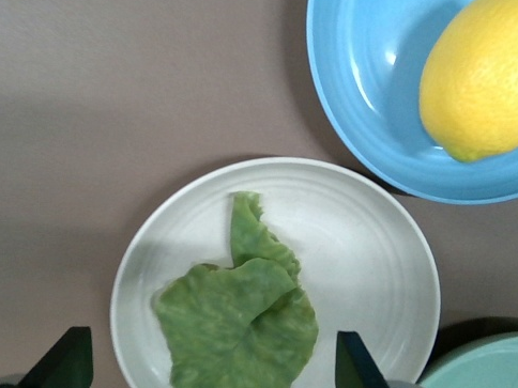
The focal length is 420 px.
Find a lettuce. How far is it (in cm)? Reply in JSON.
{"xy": [238, 335], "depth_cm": 25.4}
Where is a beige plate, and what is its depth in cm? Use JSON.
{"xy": [370, 243], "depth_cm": 25.8}
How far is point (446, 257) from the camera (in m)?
0.273
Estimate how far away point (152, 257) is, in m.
0.249
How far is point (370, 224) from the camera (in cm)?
25.3
